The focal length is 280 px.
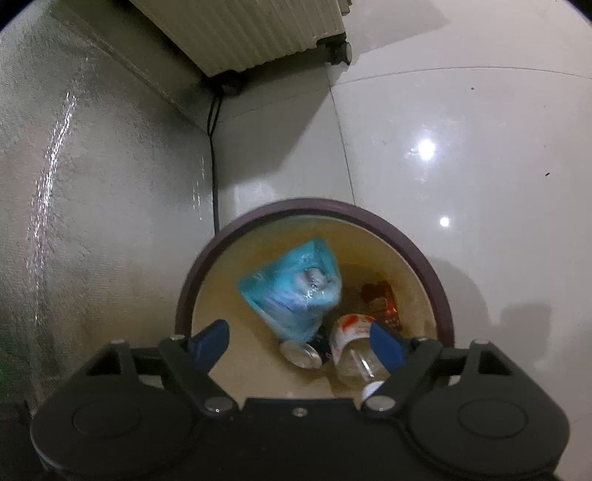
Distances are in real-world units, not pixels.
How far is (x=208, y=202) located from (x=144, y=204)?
16.6cm

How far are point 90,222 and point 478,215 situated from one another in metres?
0.58

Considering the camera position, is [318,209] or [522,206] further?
[522,206]

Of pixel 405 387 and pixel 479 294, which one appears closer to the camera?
pixel 405 387

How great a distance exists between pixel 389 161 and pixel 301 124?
20.1cm

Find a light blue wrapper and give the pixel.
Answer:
[292,292]

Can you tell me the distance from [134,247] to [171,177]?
0.15 m

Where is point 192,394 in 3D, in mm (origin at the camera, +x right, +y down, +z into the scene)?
(-27, 34, 58)

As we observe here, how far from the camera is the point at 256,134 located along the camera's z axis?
0.56m

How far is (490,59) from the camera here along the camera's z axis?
1.329 ft

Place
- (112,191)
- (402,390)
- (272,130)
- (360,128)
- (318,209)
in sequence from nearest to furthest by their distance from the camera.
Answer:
1. (402,390)
2. (318,209)
3. (112,191)
4. (360,128)
5. (272,130)

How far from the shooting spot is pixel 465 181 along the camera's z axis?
0.41 metres

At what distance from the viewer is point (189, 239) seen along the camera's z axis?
452 millimetres

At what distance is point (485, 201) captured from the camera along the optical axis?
15.69 inches

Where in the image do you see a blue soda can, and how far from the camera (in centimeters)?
[302,353], 37.1 centimeters

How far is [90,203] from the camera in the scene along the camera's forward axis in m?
0.26

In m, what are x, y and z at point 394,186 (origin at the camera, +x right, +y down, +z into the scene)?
(0.163, -0.124, 0.456)

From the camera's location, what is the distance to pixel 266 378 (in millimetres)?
342

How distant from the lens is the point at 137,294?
1.075ft
